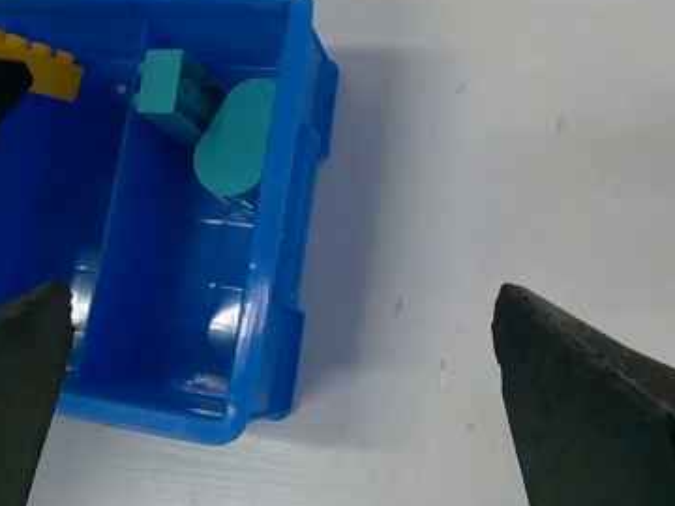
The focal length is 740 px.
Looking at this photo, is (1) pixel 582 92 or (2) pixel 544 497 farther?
(1) pixel 582 92

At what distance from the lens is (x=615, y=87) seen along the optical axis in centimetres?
36.2

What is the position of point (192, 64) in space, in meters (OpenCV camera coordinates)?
(-0.071, -0.092, 0.351)

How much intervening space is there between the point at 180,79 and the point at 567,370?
0.27m

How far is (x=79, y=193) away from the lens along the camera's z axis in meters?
0.41

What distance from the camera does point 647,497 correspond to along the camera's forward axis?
0.09 metres

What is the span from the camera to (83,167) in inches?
16.29

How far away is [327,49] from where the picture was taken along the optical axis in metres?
0.40

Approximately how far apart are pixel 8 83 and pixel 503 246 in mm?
246

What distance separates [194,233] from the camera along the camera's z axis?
394mm

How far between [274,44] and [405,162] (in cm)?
9.0

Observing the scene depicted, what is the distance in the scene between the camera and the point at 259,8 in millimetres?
327

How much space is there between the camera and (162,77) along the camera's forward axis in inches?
13.31

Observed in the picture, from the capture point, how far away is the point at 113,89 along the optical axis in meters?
0.42

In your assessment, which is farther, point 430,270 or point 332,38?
point 332,38

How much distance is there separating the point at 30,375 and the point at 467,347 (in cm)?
25.9

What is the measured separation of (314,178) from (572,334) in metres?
0.25

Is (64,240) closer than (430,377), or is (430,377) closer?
(430,377)

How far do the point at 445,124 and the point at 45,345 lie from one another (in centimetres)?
27.9

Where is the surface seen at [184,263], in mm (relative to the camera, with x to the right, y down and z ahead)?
(-82, 5, 393)

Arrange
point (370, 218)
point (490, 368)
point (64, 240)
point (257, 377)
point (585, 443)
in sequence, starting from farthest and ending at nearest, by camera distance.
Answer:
point (64, 240) > point (370, 218) > point (490, 368) > point (257, 377) > point (585, 443)

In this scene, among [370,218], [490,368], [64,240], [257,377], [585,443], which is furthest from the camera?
[64,240]

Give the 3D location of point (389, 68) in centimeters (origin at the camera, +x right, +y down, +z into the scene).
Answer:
(2.7, -9.8, 38.9)
